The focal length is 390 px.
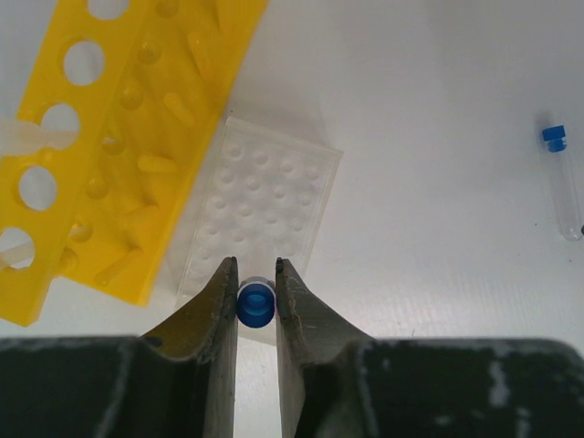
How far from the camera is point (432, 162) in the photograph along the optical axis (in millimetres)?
290

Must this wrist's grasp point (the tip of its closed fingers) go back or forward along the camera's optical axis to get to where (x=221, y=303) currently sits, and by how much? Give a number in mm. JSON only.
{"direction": "back", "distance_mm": 51}

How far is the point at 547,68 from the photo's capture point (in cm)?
29.2

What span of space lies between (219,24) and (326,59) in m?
0.076

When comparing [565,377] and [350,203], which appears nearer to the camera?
[565,377]

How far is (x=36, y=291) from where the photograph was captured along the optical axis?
0.182m

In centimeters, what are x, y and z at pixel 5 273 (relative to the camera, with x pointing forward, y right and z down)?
(17.9, -13.9, 2.6)

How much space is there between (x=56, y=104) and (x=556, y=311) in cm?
36.3

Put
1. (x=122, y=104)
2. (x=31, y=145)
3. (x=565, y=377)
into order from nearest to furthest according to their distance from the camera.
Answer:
(x=565, y=377) < (x=31, y=145) < (x=122, y=104)

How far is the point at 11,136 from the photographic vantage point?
12.2cm

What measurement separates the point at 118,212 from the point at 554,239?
0.317 m

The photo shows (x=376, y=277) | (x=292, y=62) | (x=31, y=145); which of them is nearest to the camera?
(x=31, y=145)

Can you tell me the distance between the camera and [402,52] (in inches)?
11.00

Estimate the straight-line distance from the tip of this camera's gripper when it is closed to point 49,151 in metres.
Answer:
0.117

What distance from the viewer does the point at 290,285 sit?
11.3cm

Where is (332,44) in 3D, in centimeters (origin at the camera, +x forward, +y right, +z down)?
(27.4, 2.8, -12.1)

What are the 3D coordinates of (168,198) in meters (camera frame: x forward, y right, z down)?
(0.260, -0.084, -0.014)

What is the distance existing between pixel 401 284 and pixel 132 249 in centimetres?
19.5

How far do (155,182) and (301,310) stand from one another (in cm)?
19.4

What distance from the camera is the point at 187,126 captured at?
0.839 feet

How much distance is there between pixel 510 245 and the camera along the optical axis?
0.994ft

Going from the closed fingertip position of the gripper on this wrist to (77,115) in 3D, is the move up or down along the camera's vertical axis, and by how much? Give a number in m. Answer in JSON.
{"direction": "up", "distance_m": 0.070}

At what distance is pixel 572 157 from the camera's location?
301mm

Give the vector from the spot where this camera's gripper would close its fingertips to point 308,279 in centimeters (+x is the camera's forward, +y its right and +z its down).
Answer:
(14.0, 2.5, 2.6)

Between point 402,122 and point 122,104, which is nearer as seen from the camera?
point 122,104

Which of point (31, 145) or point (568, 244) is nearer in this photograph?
point (31, 145)

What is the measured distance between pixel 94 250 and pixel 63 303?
0.052 metres
